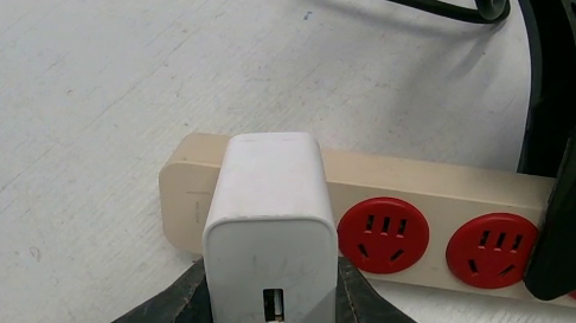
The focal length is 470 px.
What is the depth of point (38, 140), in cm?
24.6
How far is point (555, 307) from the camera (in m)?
0.214
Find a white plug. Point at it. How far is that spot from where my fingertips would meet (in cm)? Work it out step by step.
Where the fingertips would meet: pixel (280, 267), depth ~ 14.9 cm
White plug: pixel (270, 234), depth ~ 10.8 cm
Ahead = object depth - fingertip depth = 10.8 - 14.9 = -4.1 cm
Right of the fingertips ~ -0.1 cm
Down from the fingertips ~ -1.2 cm
Straight-line distance = sqrt(ahead**2 + right**2 + down**2) = sqrt((-4.1)**2 + (-0.1)**2 + (-1.2)**2) = 4.3 cm
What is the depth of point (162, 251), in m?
0.225
